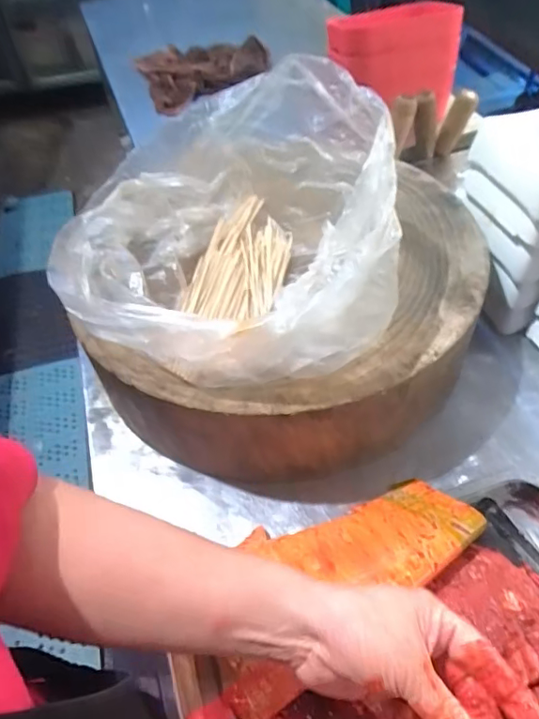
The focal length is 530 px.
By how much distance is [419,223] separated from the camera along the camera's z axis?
55.5cm

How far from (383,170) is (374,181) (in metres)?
0.01

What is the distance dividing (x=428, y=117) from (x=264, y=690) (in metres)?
0.76

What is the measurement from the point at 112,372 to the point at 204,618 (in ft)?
0.73

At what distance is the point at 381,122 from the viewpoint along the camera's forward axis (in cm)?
41.9

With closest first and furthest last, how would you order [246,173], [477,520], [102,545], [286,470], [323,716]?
[102,545], [323,716], [477,520], [286,470], [246,173]

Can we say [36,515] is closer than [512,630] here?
Yes

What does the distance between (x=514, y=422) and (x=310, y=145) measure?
1.083 ft

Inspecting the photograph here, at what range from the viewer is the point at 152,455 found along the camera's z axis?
20.21 inches

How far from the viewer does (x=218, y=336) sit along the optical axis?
15.11 inches

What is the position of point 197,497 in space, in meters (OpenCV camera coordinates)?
(-0.066, 0.128, 0.487)

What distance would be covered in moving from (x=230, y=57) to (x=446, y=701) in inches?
41.75

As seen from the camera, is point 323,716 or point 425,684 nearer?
point 425,684

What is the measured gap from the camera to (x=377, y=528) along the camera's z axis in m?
0.42

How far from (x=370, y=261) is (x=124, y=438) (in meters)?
0.30

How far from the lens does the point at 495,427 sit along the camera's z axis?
50.4cm

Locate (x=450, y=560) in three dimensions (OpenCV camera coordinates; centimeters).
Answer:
(13.5, 15.1, 38.9)

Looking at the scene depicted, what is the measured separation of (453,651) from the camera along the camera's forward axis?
0.969 feet

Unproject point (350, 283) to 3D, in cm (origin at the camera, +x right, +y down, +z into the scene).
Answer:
(5.8, -5.5, 38.1)

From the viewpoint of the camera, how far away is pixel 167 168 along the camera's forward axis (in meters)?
0.52

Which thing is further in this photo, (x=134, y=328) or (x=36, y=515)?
(x=134, y=328)

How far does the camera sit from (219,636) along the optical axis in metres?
0.29

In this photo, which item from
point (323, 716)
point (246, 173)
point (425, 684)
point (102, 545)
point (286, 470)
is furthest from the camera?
point (246, 173)
